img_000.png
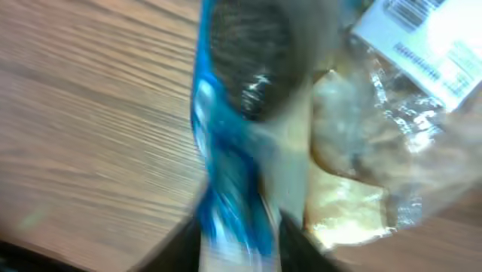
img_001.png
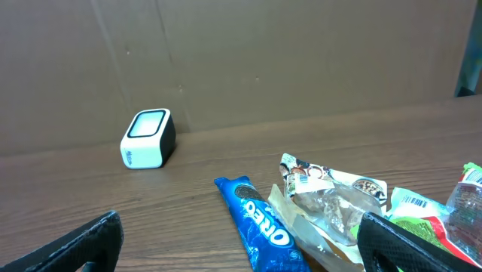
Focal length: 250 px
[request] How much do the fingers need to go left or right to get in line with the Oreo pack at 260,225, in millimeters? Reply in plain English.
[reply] Looks like 26 mm right.
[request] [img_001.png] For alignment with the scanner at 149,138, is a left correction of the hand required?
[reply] Yes.
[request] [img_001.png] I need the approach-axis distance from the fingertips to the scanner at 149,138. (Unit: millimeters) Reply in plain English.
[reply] 371 mm along the approach axis.
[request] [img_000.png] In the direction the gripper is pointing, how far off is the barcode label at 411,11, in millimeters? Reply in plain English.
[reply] About 18 mm along the axis.
